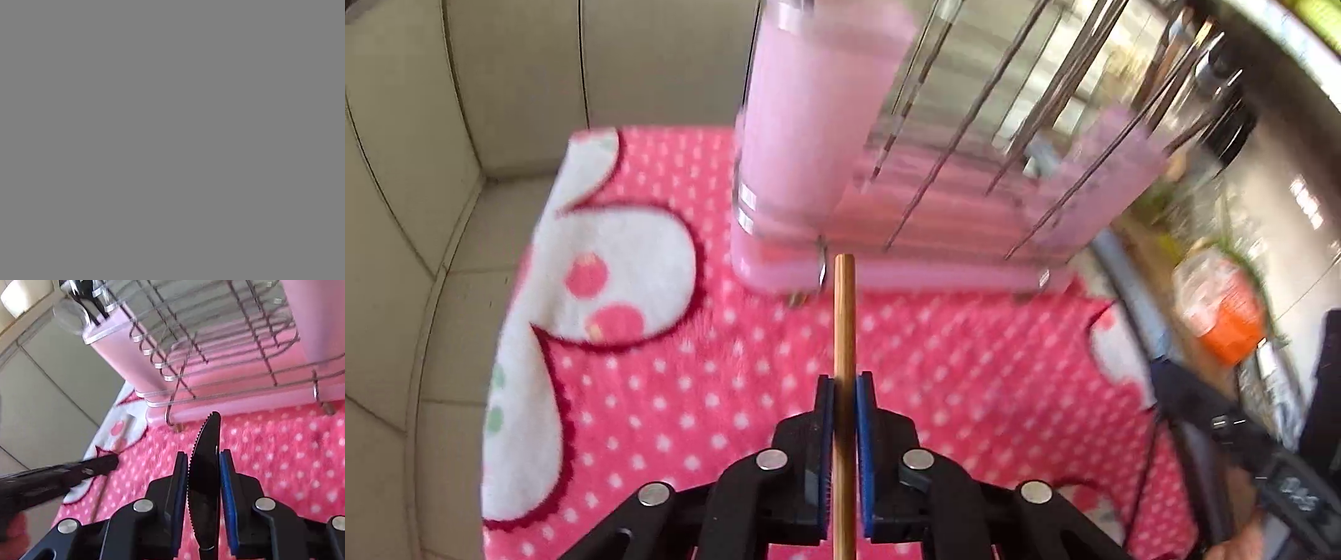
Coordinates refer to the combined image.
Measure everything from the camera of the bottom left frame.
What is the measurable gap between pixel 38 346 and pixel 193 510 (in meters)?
1.03

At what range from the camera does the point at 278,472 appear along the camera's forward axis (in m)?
0.21

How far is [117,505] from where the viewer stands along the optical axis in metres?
0.30

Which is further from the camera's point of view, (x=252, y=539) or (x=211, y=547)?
(x=211, y=547)

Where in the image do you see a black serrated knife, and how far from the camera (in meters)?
[206,456], 0.120 meters

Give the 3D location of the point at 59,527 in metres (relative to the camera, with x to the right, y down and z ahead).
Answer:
(-0.038, 0.036, 0.071)

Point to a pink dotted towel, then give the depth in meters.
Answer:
(307, 465), 0.197 meters

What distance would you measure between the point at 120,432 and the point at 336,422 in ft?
1.04

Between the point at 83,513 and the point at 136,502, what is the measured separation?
292 mm

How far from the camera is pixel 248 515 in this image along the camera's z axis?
0.08 metres

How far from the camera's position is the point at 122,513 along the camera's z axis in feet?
0.26

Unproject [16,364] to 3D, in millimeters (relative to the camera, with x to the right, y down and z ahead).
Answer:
(-615, -196, 813)

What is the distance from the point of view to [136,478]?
311 mm

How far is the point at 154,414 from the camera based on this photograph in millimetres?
322

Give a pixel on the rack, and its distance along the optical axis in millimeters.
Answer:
(258, 400), 235 millimeters

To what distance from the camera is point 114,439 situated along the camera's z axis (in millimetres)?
405

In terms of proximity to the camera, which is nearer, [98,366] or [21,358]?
[21,358]

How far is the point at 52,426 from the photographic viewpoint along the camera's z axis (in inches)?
36.40

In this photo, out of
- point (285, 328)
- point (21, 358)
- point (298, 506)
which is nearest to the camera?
point (298, 506)

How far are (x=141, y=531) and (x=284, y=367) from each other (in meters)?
0.21
